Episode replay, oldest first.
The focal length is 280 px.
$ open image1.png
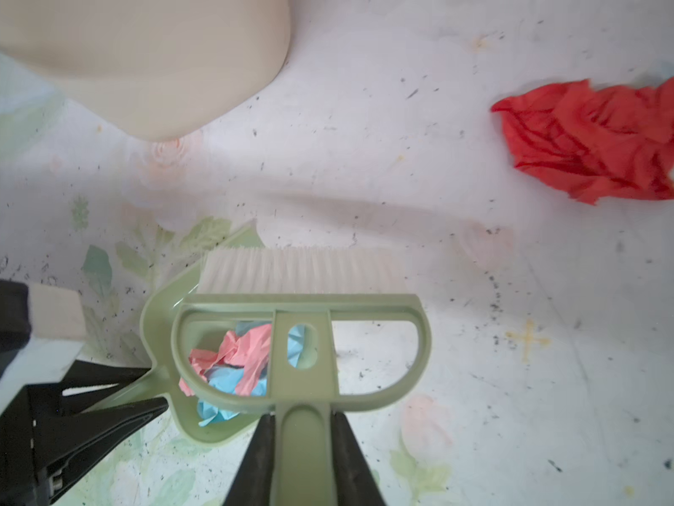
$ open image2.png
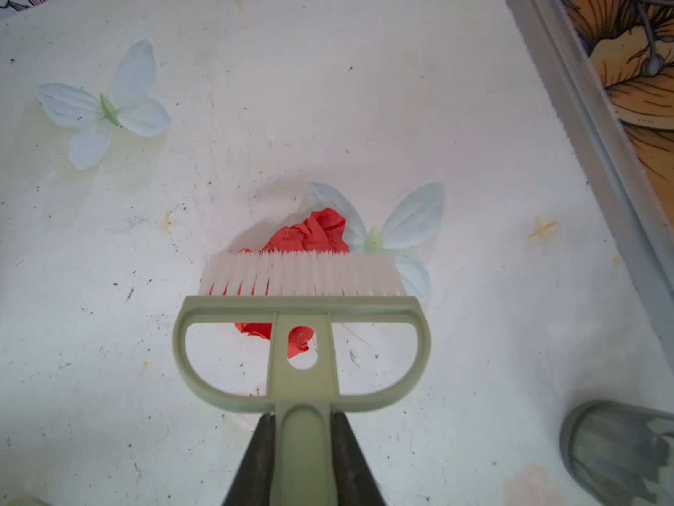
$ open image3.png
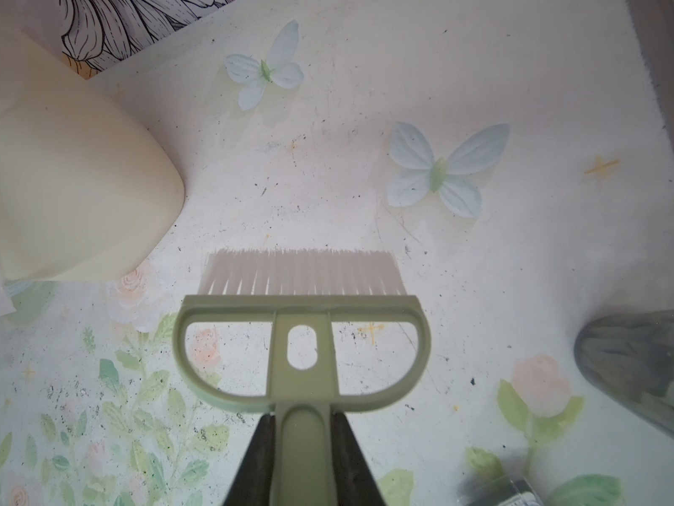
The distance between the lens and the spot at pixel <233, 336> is 31.4 centimetres.
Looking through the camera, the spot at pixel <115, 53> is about 42.0 centimetres away.
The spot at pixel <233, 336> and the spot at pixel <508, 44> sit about 39.0 centimetres from each other.
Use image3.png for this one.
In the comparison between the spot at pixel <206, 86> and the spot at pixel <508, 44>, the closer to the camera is the spot at pixel <508, 44>.
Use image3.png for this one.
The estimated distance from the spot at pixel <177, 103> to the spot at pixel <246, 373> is 35.1 centimetres.
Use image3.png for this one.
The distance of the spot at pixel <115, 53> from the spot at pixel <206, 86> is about 19.9 centimetres.
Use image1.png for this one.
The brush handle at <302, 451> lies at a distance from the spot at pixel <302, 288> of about 5.2 centimetres.
